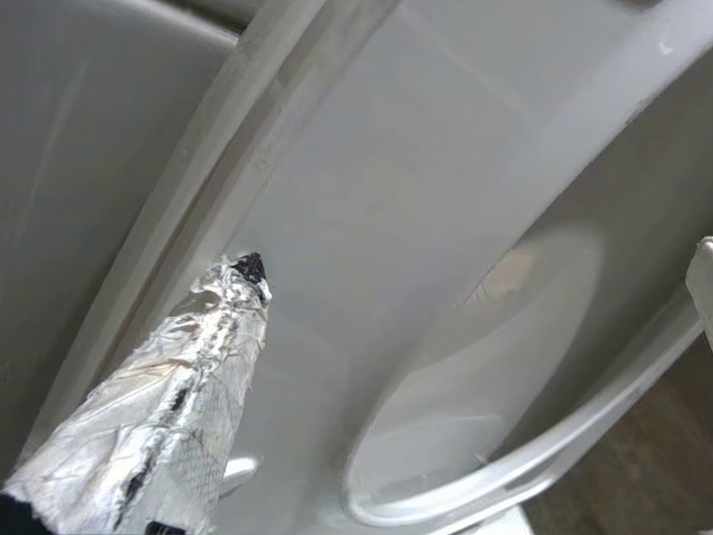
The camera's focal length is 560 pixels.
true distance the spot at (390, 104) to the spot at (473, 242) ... 49 millimeters.
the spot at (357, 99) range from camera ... 123 millimeters.
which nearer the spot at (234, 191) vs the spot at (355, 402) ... The spot at (234, 191).
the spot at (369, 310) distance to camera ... 162 millimeters.
